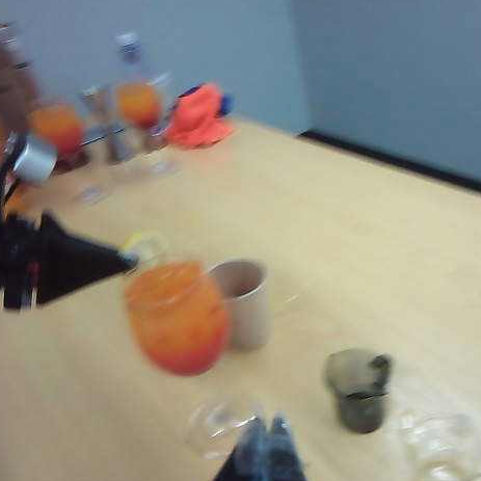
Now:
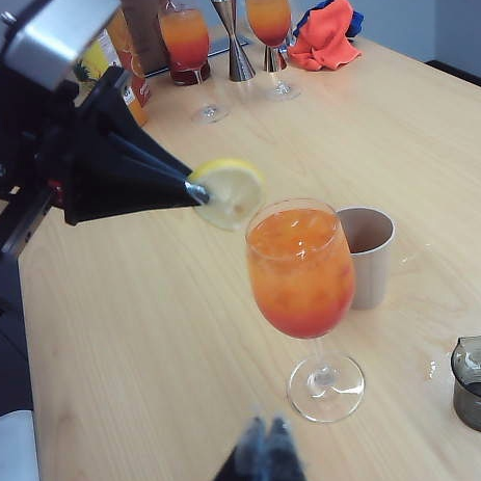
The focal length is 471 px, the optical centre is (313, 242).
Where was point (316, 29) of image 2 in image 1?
[186, 113]
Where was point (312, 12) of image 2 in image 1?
[180, 99]
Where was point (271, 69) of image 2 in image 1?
[147, 151]
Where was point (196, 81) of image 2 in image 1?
[71, 168]
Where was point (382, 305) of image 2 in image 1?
[270, 344]
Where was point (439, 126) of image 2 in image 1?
[307, 184]
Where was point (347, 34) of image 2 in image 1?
[217, 115]
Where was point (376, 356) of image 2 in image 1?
[268, 389]
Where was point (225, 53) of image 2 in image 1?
[100, 140]
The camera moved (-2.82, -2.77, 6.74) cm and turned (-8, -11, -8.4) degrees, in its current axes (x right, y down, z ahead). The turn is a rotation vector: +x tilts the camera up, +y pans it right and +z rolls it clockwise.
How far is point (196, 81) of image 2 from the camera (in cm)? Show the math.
Match in image 1: (71, 168)
Lens distortion: small
With the camera's turn undone = (71, 168) rotated by (8, 11, 8.4) degrees = (187, 79)
Parallax in x = 187 − 196 = -9 px, too small to triangulate
Depth by eye ≈ 105.2 cm
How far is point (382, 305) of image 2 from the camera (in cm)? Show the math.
Match in image 1: (270, 344)
Lens distortion: small
With the camera's turn undone = (270, 344) rotated by (8, 11, 8.4) degrees = (351, 276)
Parallax in x = 351 − 382 = -31 px
Pixels from centre = 351 − 313 = 38 px
Depth = (focal length × move right − pixels from centre × move ahead) ÷ parallax = (471 × (-2.82) − 38 × 6.74) ÷ (-31) = (-1328.22 − 256.12) ÷ (-31) = -1584.34 ÷ (-31) = 51.1 cm
